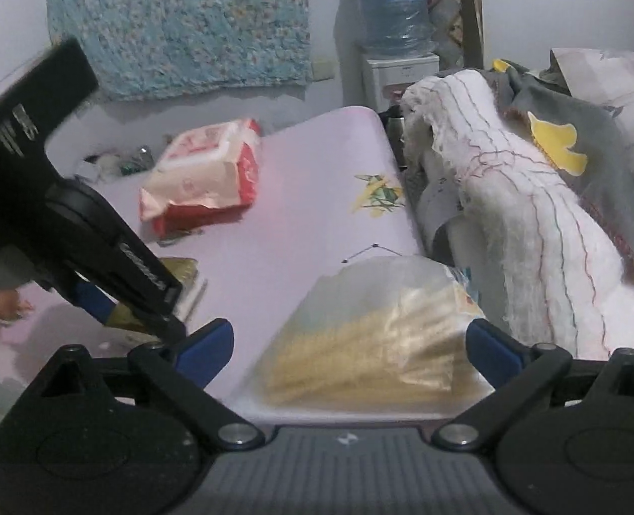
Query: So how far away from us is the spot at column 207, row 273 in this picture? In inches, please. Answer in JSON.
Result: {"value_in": 11}
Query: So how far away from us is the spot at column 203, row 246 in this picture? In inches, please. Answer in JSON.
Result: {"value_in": 12}
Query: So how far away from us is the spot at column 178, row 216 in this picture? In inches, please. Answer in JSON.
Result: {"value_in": 13}
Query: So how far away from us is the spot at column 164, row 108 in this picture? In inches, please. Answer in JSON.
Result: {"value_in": 58}
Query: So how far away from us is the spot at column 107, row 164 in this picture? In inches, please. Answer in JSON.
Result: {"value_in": 57}
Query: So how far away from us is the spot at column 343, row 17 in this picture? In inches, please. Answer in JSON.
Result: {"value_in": 49}
